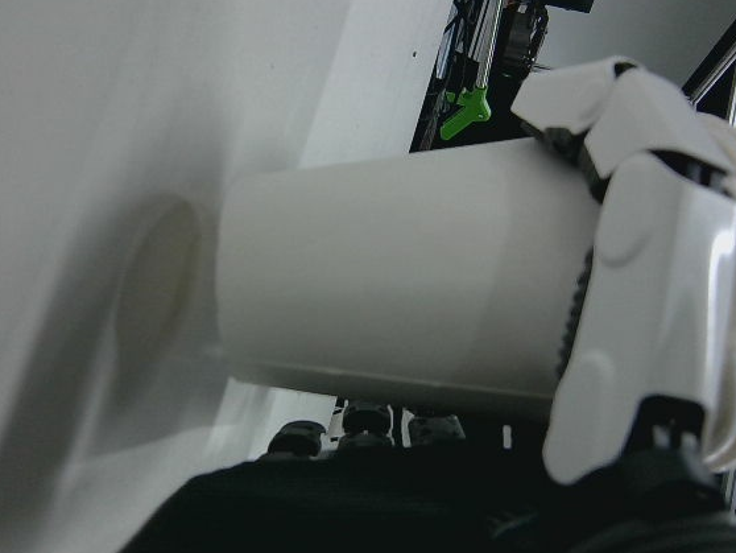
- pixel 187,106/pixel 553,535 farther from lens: Pixel 187,106.
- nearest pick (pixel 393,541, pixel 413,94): Pixel 393,541.
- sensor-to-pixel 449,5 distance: 512 mm.
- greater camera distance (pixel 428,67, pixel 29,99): Pixel 428,67.
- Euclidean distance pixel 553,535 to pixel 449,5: 512 mm.
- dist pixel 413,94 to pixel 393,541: 412 mm.
